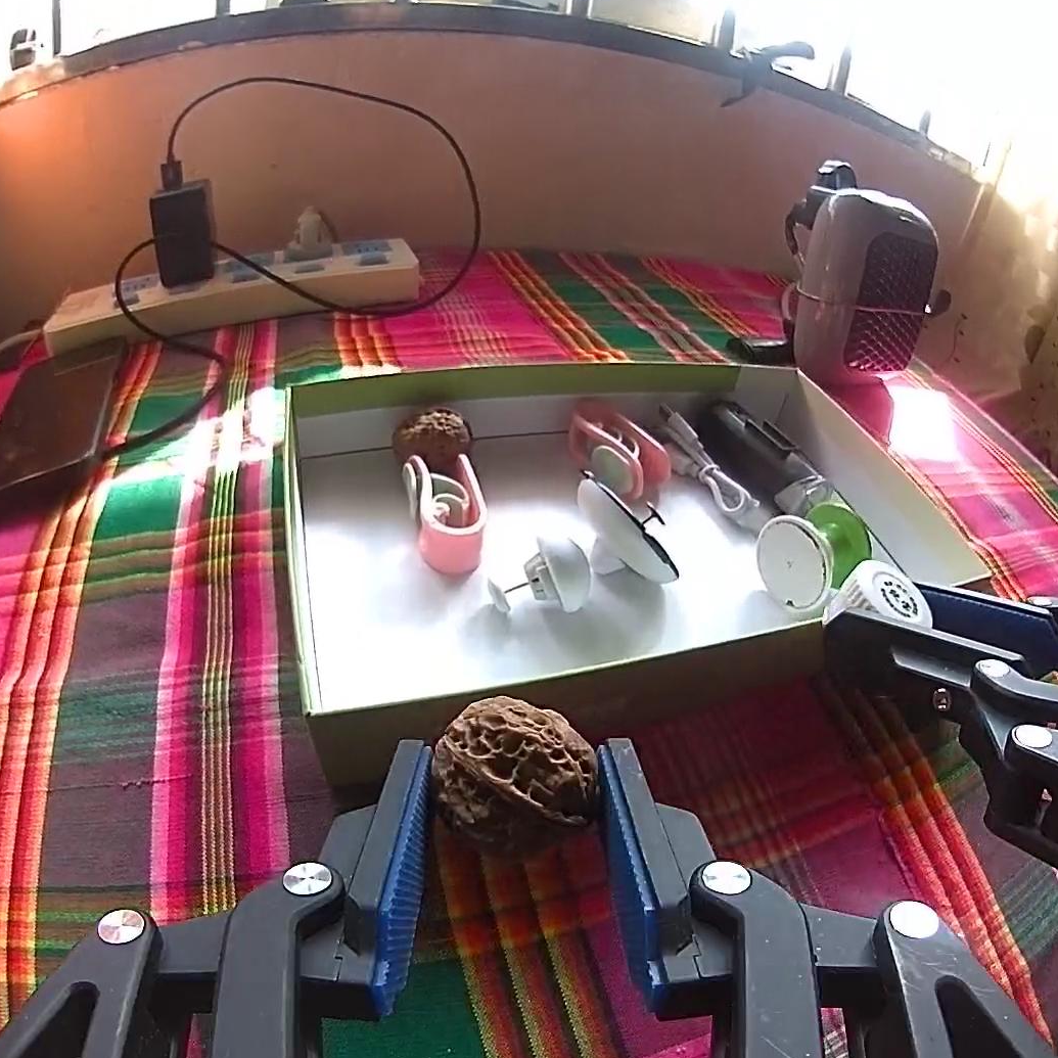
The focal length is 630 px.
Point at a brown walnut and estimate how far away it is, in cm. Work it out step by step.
Location: (518, 773)
Endpoints: (515, 699), (515, 855)
Size in pixels = 855 - 699 = 156 px
Real size: about 2.8 cm
Depth = focal length * real size / size in pixels = 630 * 2.8 / 156 = 11.3 cm
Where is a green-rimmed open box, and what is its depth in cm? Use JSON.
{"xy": [697, 671], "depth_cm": 15.6}
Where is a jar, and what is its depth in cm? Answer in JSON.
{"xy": [881, 599], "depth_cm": 13.8}
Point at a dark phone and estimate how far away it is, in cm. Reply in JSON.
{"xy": [43, 435], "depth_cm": 23.1}
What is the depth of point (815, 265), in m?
0.309
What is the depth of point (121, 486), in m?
0.227
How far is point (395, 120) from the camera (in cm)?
37.3
